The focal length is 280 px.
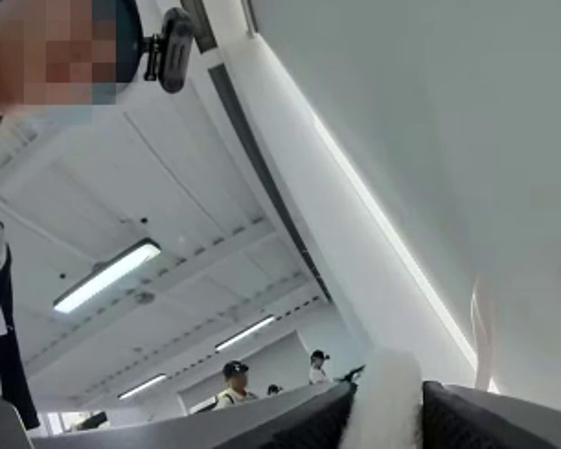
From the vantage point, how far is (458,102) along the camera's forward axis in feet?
0.81

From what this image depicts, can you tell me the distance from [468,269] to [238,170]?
2.30m

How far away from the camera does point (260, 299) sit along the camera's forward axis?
17.746ft

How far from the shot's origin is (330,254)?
2.415 feet

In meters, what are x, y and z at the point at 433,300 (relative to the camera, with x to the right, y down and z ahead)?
(0.345, 0.180, 0.560)

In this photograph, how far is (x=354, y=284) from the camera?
2.153ft

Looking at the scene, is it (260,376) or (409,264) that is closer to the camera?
(409,264)

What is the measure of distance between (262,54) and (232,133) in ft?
2.63

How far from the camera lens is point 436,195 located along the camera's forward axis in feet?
1.25

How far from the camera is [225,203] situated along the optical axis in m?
2.83

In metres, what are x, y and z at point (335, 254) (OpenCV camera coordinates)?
(0.138, 0.078, 0.703)

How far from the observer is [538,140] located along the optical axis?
0.16 meters

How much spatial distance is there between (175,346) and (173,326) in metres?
0.99

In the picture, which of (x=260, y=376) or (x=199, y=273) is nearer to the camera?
(x=199, y=273)

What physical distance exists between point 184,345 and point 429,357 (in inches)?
236.58

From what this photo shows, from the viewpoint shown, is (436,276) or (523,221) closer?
(523,221)

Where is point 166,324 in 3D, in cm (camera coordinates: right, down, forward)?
(-204.2, 167.2, 481.2)

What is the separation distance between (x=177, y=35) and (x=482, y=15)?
342 mm

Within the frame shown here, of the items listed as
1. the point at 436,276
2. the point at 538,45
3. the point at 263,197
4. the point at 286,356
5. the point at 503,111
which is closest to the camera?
the point at 538,45

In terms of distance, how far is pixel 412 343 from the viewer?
21.59 inches

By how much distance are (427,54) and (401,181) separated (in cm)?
25.7

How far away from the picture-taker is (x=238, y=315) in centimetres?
555.0

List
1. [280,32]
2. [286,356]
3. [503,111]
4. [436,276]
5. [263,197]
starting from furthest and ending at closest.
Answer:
[286,356], [263,197], [280,32], [436,276], [503,111]
